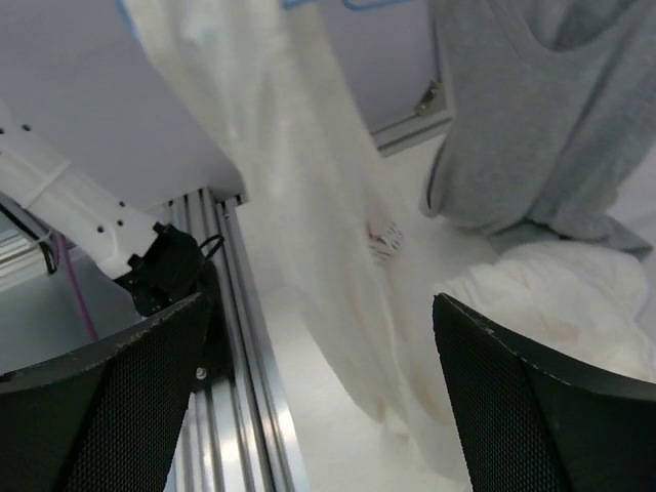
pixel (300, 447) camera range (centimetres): 39.5
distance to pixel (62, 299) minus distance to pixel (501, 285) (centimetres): 23.0
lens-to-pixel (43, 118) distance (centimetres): 58.8
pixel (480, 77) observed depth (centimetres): 31.7
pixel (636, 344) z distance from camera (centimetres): 33.5
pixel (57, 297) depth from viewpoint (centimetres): 64.4
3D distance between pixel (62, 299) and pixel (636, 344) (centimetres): 75.0
